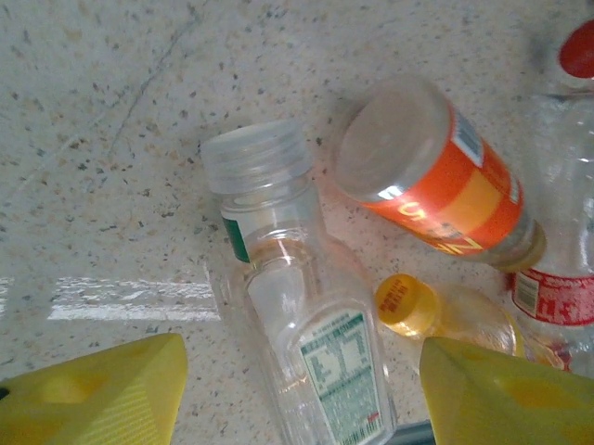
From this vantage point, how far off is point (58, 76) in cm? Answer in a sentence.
In this image, the depth of point (58, 76) is roughly 12.9 centimeters.
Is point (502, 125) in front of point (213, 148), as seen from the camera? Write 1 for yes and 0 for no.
0
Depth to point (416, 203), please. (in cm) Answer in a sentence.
In camera coordinates, point (416, 203) has a depth of 14.7 centimeters.
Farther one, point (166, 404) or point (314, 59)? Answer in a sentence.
Of point (166, 404) and point (314, 59), the camera is farther from point (314, 59).
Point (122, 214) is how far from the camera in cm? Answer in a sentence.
In camera coordinates, point (122, 214) has a depth of 15.1 centimeters.
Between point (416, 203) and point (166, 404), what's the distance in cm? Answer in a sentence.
The distance separating point (416, 203) and point (166, 404) is roughly 11.3 centimeters.
